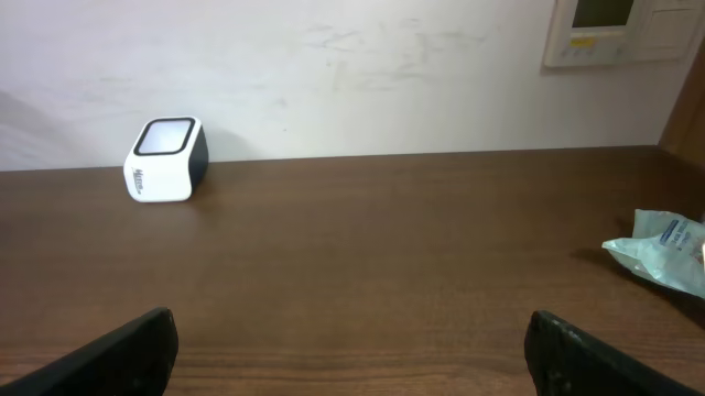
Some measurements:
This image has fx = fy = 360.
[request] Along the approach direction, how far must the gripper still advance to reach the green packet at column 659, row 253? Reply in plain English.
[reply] Projected onto the approach axis, the distance from the fingertips to the green packet at column 659, row 253 comes to 0.204m.
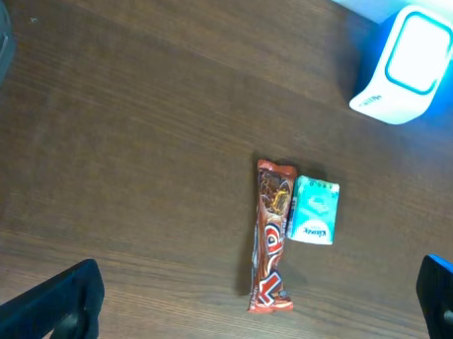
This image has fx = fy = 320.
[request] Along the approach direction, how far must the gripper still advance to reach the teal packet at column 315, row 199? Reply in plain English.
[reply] Projected onto the approach axis, the distance from the fingertips to the teal packet at column 315, row 199 comes to 0.250m.
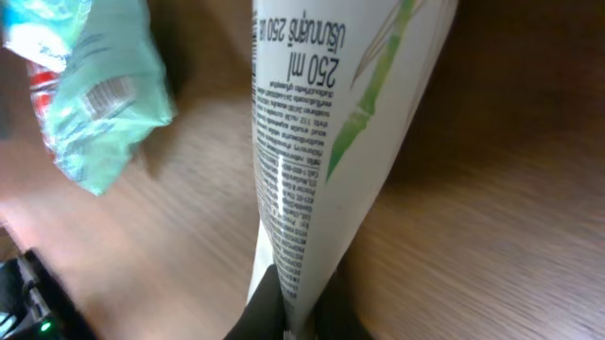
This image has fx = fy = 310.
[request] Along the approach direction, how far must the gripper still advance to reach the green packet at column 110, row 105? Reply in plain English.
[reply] Projected onto the approach axis, the distance from the fingertips to the green packet at column 110, row 105 comes to 0.072m.
